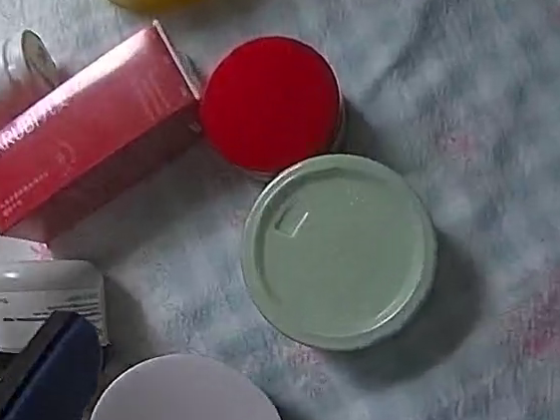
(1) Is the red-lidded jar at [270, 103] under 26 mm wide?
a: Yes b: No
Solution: b
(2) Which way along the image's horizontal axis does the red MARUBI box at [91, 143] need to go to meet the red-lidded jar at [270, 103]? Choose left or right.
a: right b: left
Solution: a
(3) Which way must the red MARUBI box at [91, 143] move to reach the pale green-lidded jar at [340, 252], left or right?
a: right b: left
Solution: a
